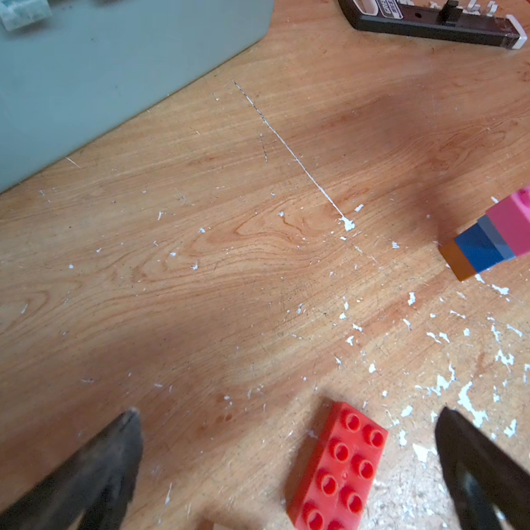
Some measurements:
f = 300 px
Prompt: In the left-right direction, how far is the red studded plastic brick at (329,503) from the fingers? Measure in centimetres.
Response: 2.3 cm right

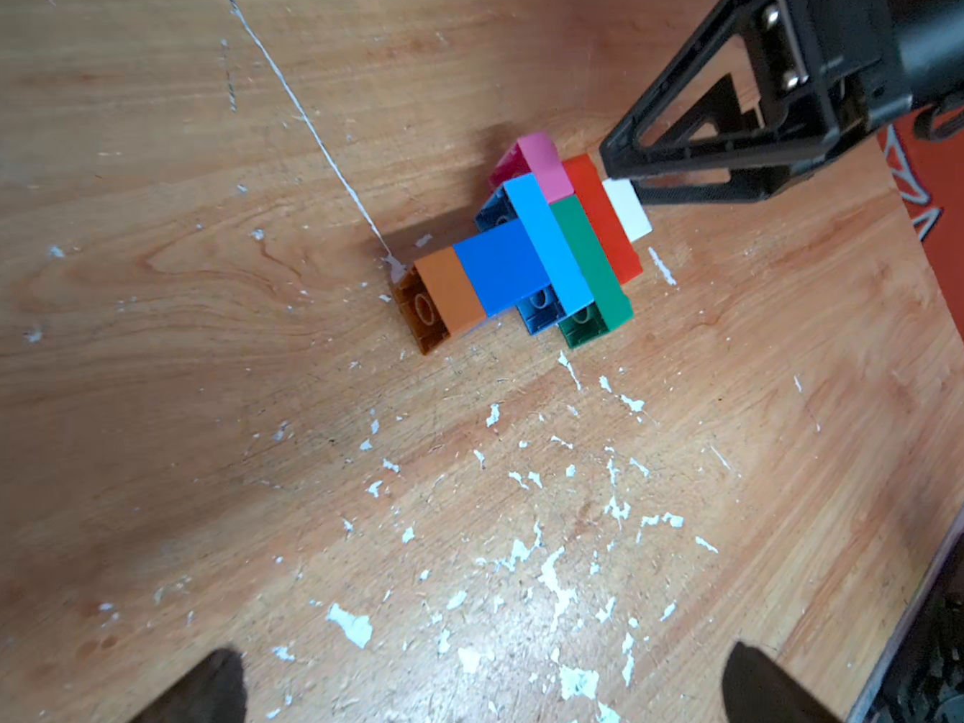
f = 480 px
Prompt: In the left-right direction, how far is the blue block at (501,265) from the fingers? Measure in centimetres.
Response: 1.0 cm right

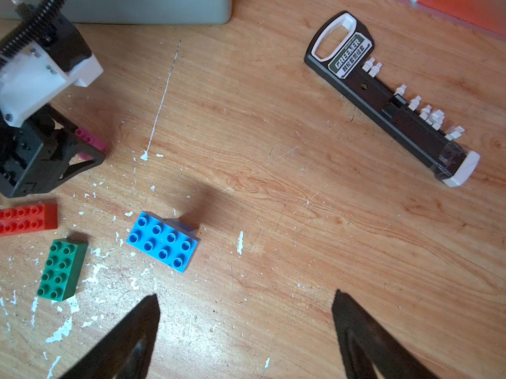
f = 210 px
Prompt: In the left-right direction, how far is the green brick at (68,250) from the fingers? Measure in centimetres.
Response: 22.1 cm left

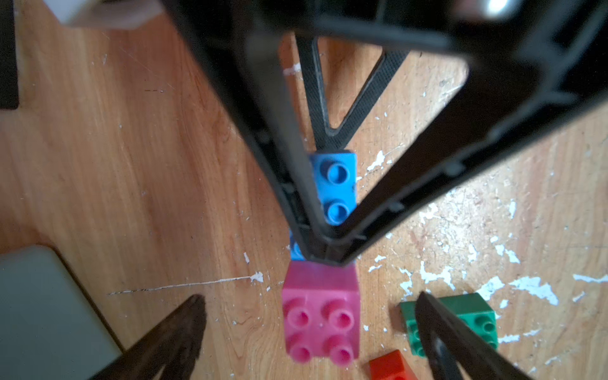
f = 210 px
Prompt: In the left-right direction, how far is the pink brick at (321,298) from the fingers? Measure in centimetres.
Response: 0.6 cm right

